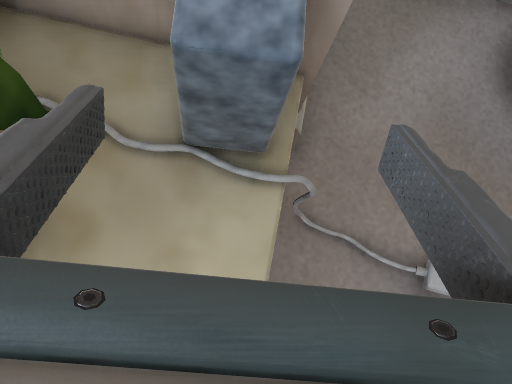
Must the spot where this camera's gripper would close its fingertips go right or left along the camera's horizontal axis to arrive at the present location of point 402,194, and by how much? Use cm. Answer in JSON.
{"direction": "right", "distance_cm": 6.4}

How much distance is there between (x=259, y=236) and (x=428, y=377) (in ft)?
0.96

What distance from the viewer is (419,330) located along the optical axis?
2.96 inches

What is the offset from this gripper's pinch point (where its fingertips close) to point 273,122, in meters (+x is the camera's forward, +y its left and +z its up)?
(0.104, -0.016, 0.020)

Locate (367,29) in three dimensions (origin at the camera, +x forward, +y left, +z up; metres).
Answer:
(0.677, -0.168, 0.245)

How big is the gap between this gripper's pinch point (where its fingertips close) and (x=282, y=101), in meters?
0.08

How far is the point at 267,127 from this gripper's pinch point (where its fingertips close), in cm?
11.3

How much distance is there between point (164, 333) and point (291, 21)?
204 mm

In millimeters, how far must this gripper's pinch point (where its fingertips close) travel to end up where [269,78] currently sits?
58

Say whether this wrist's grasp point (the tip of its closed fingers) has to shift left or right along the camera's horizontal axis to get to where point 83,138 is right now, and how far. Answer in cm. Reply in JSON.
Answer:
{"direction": "left", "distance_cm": 6.2}

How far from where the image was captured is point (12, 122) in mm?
187

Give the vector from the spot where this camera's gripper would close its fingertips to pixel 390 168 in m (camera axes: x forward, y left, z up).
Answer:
(-0.005, -0.064, -0.018)

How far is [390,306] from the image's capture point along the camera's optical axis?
0.261ft

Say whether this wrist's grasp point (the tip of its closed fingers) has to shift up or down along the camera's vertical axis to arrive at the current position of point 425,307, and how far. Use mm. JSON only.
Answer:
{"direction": "down", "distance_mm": 49}

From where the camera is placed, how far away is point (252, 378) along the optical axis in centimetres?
6.3

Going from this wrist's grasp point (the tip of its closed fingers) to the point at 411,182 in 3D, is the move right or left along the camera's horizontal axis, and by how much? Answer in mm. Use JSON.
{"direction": "right", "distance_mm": 65}

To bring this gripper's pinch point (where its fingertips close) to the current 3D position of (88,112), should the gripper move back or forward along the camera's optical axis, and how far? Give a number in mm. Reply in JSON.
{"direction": "back", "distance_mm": 32}

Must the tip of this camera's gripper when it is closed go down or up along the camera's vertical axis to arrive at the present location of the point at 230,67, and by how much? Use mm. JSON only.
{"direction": "up", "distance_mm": 39}

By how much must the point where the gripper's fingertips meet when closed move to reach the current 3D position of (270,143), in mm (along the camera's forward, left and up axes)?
(172, -16, 13)

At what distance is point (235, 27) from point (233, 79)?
0.03 m
